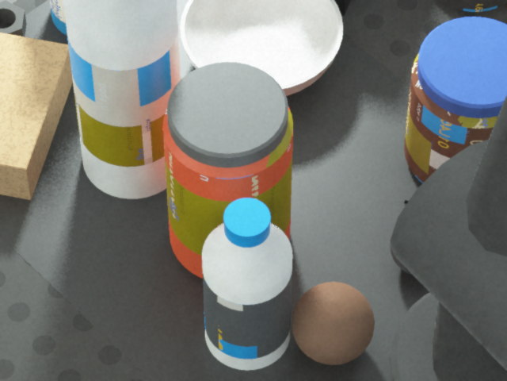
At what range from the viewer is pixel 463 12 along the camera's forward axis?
60.54 inches

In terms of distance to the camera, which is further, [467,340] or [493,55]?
[493,55]

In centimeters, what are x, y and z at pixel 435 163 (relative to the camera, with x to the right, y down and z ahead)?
(13.1, -2.0, 140.4)

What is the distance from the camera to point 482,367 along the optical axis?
49.40 inches

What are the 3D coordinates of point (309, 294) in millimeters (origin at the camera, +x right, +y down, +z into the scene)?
(38, 70, 1329)

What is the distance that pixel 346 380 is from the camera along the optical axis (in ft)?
4.415

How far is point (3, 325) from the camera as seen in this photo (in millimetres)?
1371

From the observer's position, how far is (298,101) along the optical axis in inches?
58.52

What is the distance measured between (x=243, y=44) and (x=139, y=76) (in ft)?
0.686

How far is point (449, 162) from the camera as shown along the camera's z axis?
1.195 metres

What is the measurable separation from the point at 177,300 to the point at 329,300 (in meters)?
0.125

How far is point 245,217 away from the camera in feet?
4.102

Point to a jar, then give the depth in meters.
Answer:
[455,91], 1.350 meters

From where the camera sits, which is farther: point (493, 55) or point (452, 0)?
point (452, 0)

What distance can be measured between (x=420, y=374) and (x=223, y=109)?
0.221m

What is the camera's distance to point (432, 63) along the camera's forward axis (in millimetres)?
1365

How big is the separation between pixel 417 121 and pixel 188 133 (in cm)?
19.7

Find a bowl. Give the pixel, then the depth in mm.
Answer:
(265,36), 1518 mm

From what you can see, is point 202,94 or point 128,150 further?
point 128,150
